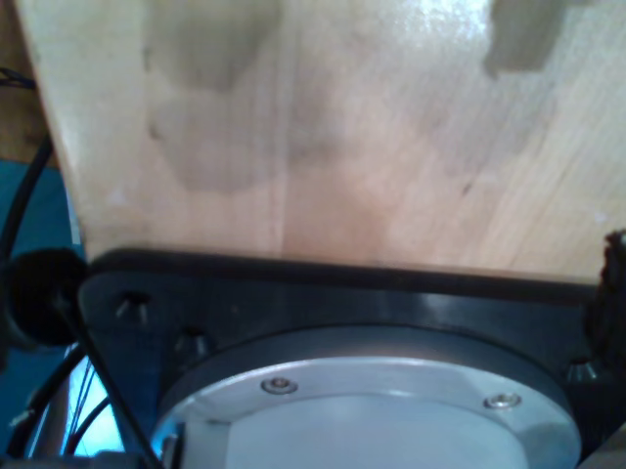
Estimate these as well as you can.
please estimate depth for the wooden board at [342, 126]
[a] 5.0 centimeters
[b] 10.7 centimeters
[b]
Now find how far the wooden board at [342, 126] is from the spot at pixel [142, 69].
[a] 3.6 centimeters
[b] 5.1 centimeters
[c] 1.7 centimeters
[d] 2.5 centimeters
[a]
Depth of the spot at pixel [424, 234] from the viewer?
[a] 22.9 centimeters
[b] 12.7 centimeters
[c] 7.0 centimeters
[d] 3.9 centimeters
[b]
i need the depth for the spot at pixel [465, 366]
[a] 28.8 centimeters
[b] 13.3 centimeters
[b]
